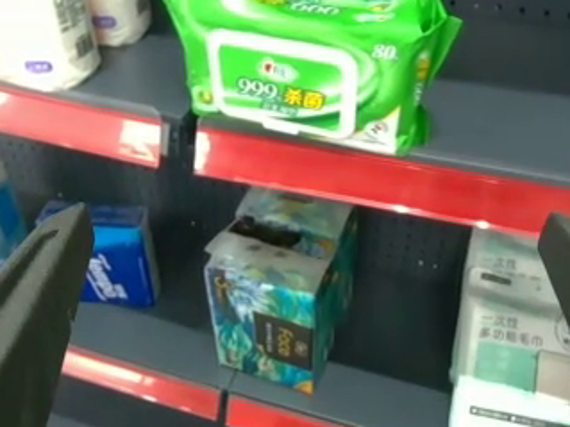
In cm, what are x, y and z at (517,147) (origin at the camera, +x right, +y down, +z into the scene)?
(18.3, -5.2, 47.0)

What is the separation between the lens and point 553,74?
570 mm

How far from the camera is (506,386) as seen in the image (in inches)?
27.59

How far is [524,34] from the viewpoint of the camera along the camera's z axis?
0.64 metres

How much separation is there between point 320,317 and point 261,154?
29.4 cm

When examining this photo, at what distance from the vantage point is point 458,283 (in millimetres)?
939

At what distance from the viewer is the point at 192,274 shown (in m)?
1.01

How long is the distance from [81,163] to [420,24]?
83.3 cm

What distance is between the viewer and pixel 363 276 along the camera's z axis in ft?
3.12

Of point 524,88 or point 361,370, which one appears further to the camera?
point 361,370

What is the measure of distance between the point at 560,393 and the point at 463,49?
0.42 meters

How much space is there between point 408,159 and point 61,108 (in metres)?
0.34

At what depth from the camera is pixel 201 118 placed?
0.53m

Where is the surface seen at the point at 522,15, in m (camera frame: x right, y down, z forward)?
(0.261, -0.218, 0.662)

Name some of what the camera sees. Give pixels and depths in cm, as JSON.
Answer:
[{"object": "green wipes pack", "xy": [304, 58], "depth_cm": 44.1}]

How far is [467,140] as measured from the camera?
0.48 metres

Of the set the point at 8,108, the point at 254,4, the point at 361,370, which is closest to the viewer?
the point at 254,4

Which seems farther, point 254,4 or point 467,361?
point 467,361
